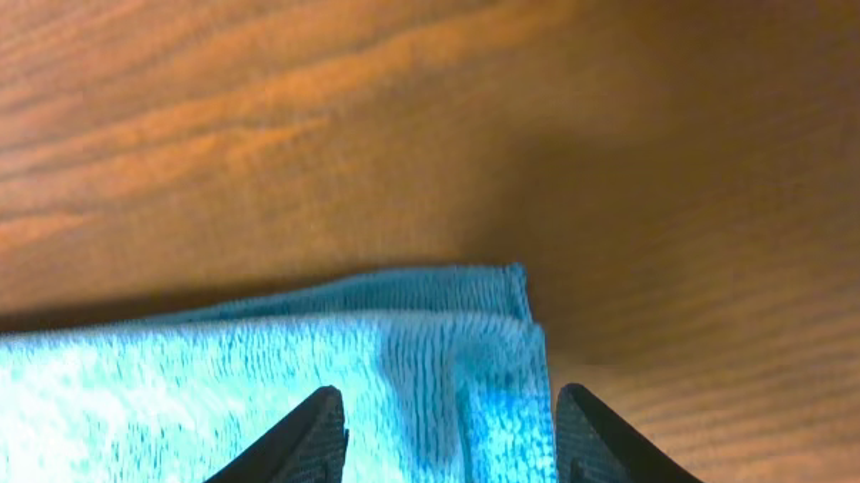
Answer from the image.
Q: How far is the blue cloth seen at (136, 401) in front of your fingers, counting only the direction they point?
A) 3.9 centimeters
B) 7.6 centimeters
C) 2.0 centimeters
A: A) 3.9 centimeters
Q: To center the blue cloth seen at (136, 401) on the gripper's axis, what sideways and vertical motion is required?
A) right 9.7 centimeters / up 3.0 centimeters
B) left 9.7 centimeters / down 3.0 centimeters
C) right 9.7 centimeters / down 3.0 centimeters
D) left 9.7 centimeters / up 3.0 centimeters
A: B) left 9.7 centimeters / down 3.0 centimeters
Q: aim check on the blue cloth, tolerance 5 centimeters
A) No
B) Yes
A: A) No
